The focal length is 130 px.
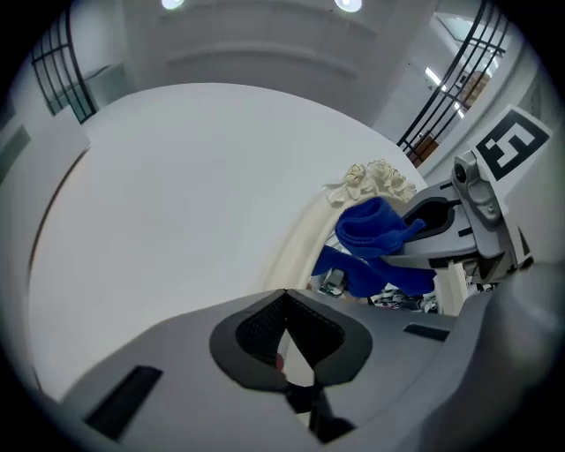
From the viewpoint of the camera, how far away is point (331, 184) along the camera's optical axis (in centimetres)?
18.6

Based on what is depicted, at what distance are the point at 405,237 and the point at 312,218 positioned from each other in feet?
0.329

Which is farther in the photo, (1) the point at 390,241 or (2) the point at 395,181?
(2) the point at 395,181

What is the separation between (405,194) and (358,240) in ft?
0.759

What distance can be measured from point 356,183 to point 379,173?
0.224 ft

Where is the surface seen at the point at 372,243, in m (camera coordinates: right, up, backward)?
(0.075, -0.016, -0.101)

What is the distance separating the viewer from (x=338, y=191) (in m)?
0.181

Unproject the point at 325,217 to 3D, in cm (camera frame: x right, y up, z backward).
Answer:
(5.2, 0.9, -16.2)

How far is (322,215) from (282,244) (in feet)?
0.208

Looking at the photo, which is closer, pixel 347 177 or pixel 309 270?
pixel 309 270

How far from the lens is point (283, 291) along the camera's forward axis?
3.97 inches

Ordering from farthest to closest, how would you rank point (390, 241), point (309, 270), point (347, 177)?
point (347, 177)
point (309, 270)
point (390, 241)

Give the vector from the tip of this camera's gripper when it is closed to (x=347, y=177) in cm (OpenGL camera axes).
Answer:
(9.2, 12.9, -8.3)

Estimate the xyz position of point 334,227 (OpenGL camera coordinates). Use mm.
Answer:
(63, -4, -162)

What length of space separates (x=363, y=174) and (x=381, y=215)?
0.123m

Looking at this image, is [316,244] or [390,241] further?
[316,244]

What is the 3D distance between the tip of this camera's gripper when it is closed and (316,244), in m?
0.054

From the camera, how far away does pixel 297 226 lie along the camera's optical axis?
0.499 feet

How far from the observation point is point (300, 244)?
141 millimetres

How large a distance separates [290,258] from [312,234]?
0.123 feet

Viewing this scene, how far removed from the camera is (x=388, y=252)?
0.098 m

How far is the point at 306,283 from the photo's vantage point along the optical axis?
12.6 cm

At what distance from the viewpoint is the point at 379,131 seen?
2.280m

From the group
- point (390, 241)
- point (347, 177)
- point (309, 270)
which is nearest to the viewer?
point (390, 241)

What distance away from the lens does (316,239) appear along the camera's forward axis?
0.147 metres
